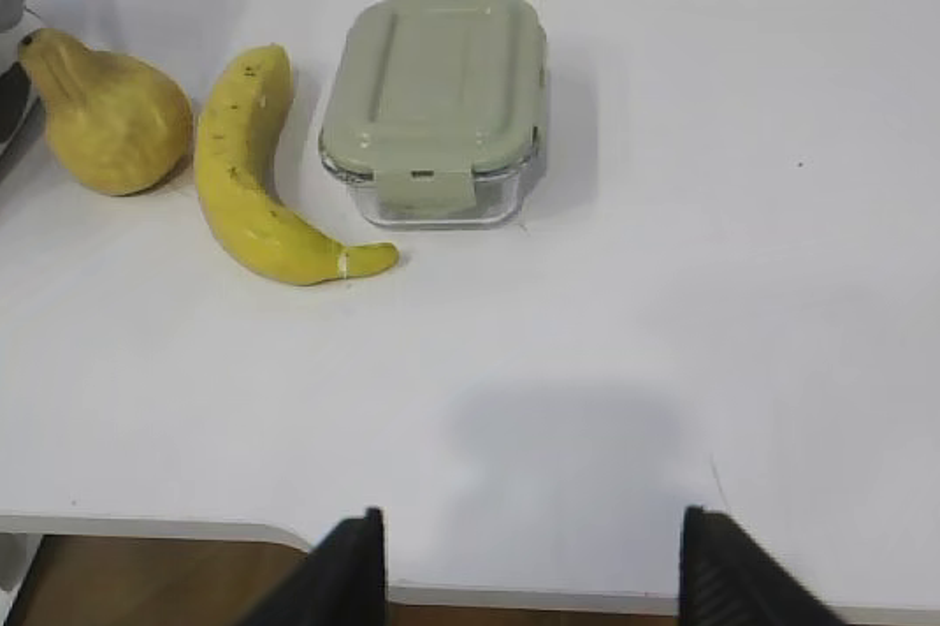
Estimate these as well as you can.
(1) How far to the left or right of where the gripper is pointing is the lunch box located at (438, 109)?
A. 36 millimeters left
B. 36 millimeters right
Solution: A
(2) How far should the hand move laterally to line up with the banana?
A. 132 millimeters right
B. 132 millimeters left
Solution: B
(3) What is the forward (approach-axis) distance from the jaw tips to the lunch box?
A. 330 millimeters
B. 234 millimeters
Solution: A
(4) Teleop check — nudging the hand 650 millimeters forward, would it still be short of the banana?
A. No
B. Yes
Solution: A
